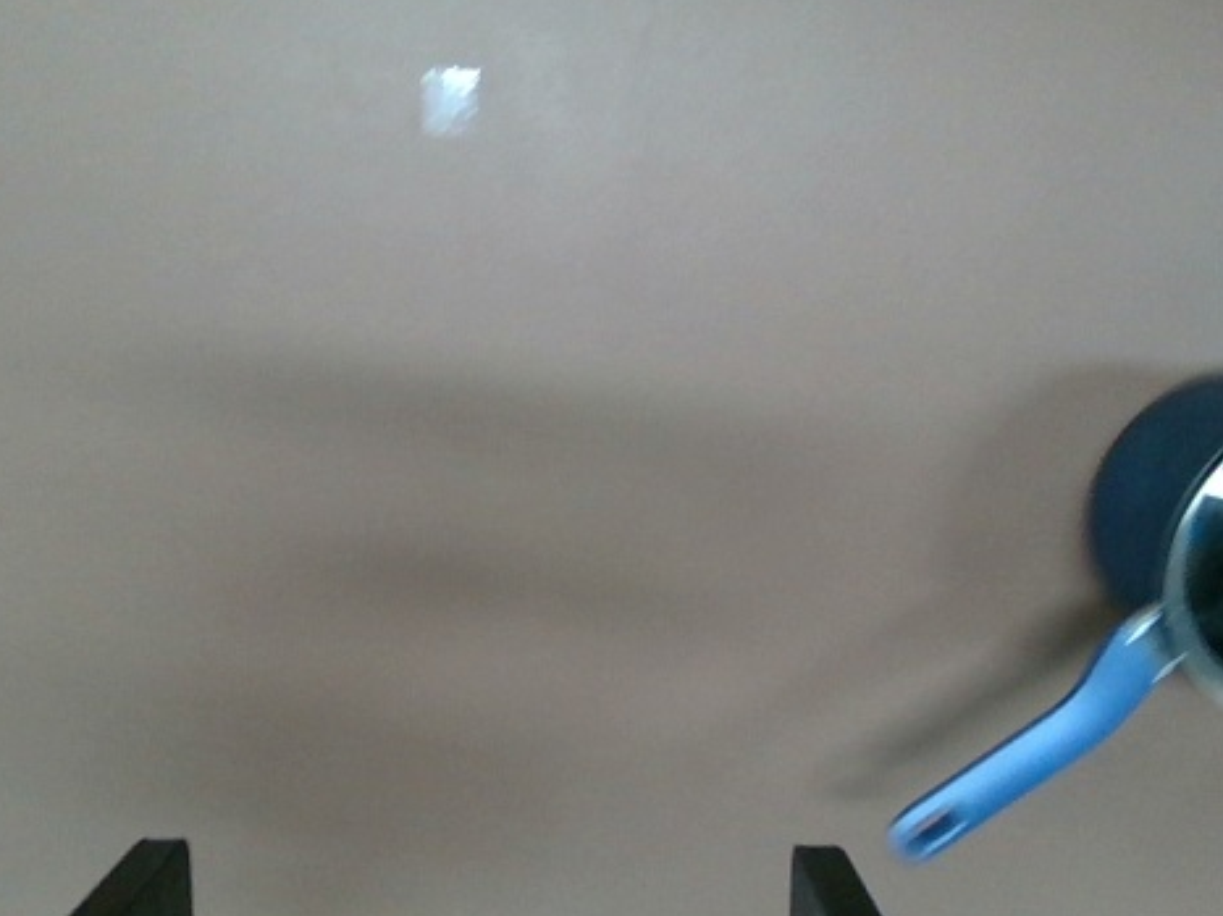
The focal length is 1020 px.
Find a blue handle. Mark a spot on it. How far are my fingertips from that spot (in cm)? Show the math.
Where the fingertips would meet: at (495, 863), depth ≈ 16.4 cm
Blue handle: at (1132, 662), depth ≈ 51.1 cm
Forward = object depth - fingertip depth = 51.1 - 16.4 = 34.7 cm
Right of the fingertips ≈ 30.0 cm
Down from the fingertips ≈ 3.1 cm
Straight-line distance = sqrt(forward^2 + right^2 + down^2) = sqrt(34.7^2 + 30.0^2 + 3.1^2) = 46.0 cm
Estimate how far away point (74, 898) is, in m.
0.609
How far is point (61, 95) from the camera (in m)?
0.497
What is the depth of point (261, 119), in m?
0.503
